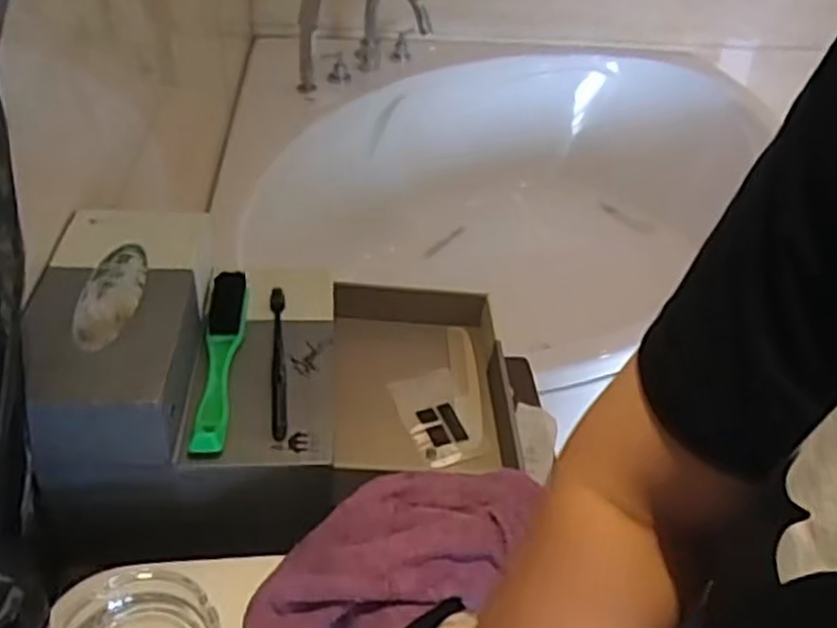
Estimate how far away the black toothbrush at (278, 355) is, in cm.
66.6
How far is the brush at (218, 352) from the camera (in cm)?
64.9
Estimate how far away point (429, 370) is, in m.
0.68
